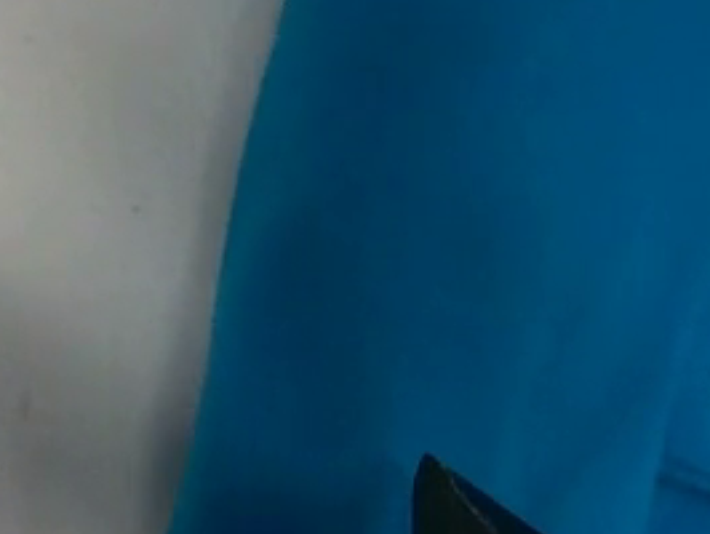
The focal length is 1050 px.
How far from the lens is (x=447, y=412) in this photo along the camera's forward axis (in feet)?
0.556

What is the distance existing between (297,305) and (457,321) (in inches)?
1.02

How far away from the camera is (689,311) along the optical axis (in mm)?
187

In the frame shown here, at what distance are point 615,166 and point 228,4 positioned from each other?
0.070 metres

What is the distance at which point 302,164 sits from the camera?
0.163 meters

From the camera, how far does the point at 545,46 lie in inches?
6.67

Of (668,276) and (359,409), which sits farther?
(668,276)

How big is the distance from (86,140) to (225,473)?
61mm

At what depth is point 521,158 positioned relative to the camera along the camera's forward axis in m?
0.169

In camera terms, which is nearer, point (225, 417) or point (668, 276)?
point (225, 417)

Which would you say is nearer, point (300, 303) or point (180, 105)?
point (300, 303)

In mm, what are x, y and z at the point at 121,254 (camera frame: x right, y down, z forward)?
(-41, -2, 180)

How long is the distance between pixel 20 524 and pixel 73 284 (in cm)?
4.4

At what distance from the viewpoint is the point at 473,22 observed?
16.7 cm

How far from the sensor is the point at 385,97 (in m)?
0.164

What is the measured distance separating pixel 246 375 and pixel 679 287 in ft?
0.249

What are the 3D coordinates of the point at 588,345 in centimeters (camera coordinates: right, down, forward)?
(3.8, 1.3, 18.0)

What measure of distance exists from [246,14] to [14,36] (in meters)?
0.040

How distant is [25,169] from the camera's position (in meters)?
0.172

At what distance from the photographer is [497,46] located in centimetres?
16.7

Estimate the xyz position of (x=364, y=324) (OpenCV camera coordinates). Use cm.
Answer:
(0.1, 0.9, 16.3)
